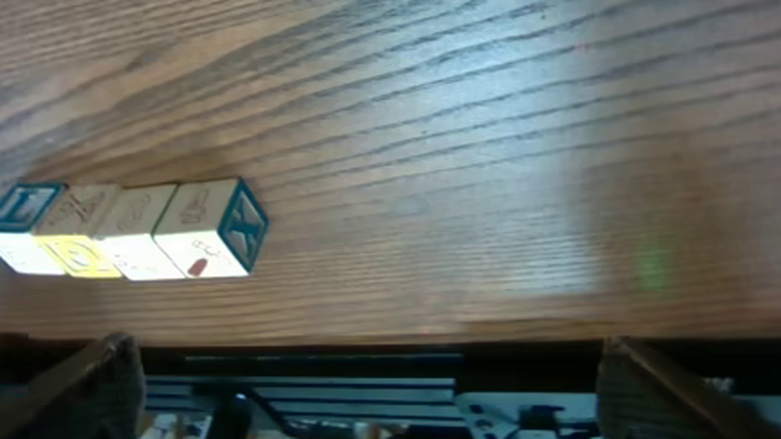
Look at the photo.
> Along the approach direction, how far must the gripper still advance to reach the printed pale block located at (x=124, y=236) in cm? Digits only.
13
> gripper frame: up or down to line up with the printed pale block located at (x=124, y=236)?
down
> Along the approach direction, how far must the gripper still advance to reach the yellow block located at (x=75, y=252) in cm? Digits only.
14
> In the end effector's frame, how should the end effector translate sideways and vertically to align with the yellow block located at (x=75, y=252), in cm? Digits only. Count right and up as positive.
[-13, -7]
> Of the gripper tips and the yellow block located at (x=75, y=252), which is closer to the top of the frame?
the yellow block located at (x=75, y=252)
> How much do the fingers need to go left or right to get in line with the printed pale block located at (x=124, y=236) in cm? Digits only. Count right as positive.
-10
